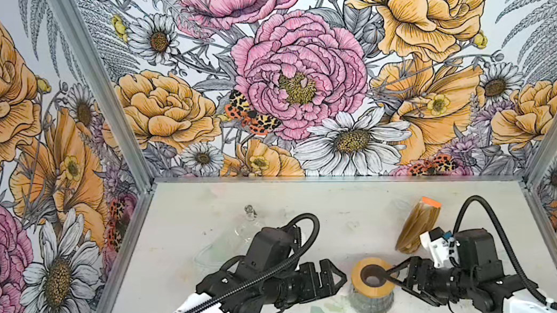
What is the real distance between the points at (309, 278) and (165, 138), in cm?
72.7
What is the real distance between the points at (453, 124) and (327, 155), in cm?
37.1
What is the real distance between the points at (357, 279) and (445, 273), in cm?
20.8
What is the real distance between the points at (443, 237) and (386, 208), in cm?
38.1
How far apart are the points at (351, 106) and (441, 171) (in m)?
0.385
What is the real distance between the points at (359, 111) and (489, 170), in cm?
48.4
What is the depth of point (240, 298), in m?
0.569
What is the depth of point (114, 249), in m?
1.107
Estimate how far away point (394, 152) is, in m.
1.223
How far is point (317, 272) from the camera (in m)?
0.718
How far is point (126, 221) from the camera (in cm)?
119.7
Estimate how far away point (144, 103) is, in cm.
108.4
